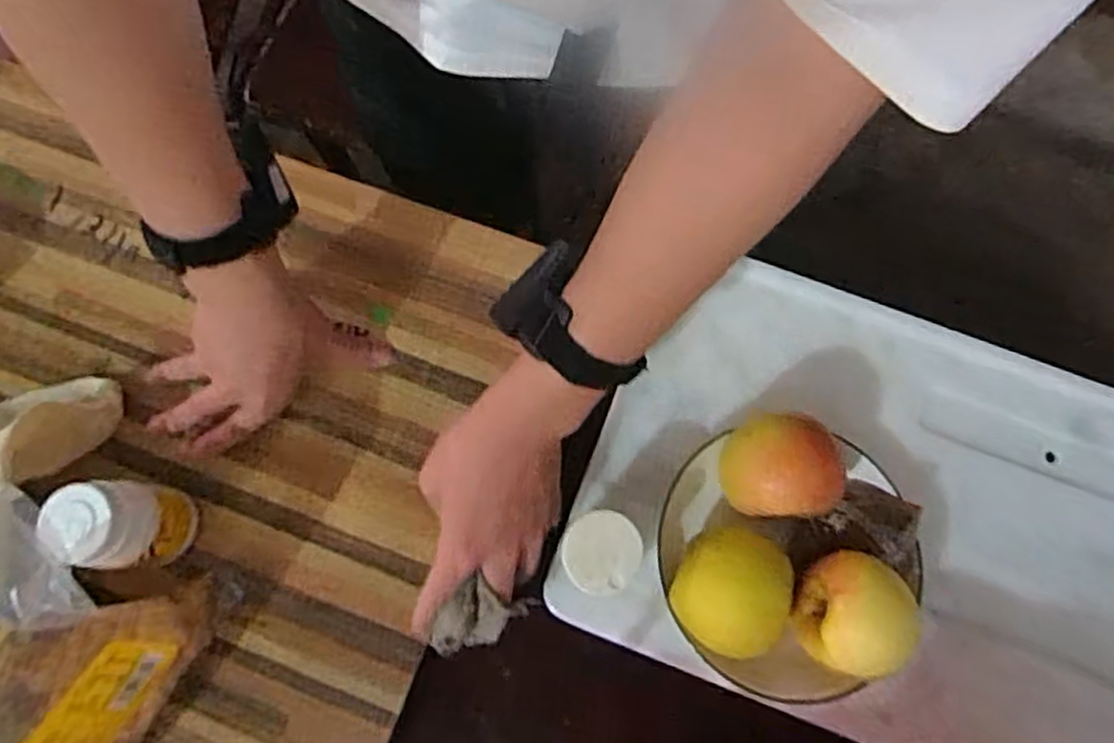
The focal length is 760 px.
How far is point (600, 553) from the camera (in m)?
0.453
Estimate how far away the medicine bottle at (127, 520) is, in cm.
49.2
